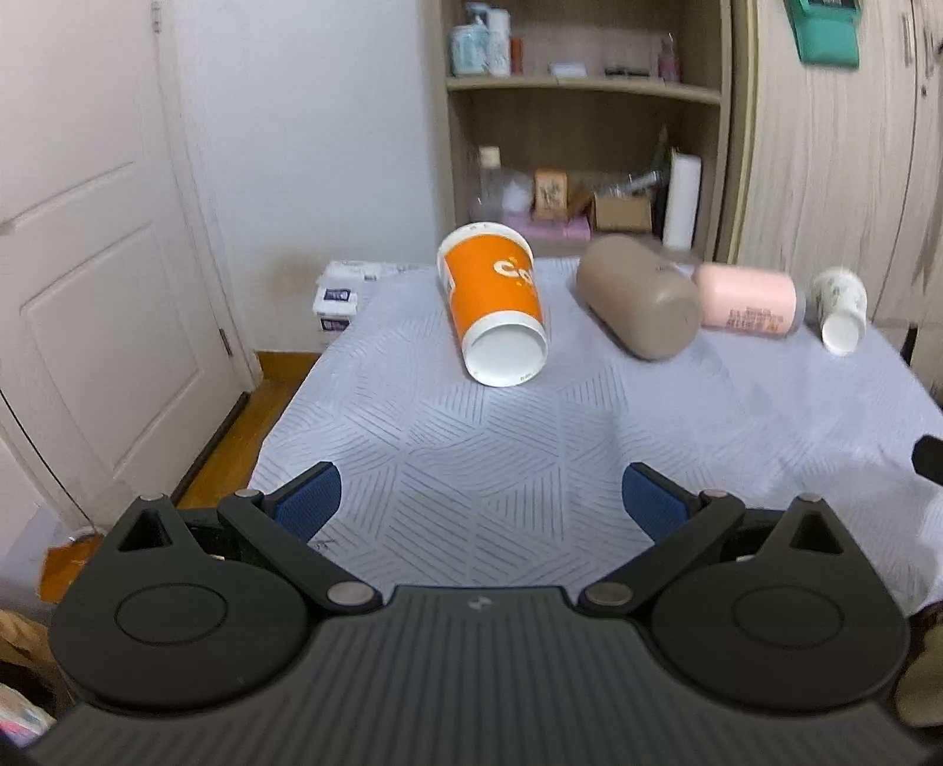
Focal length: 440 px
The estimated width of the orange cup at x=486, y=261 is 66 mm.
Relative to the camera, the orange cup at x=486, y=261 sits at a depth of 339 mm.
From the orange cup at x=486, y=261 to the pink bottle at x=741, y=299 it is 232 mm.
